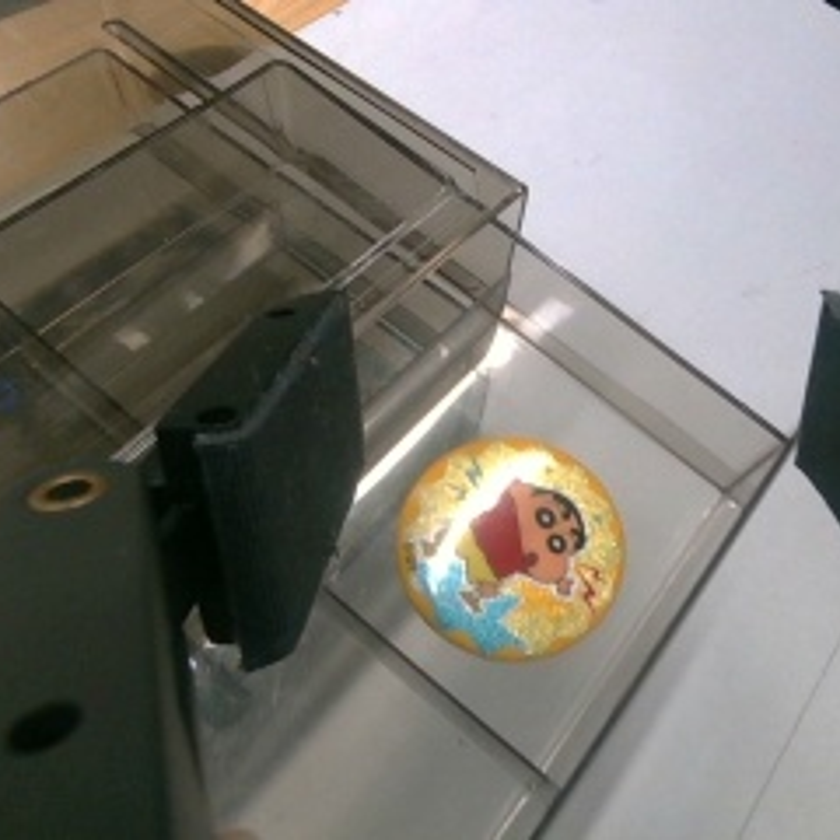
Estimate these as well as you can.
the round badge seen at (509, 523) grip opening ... 4.1 centimetres
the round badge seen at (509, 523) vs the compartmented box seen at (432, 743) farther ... the compartmented box
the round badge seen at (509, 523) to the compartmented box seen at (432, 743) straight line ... 8.5 centimetres
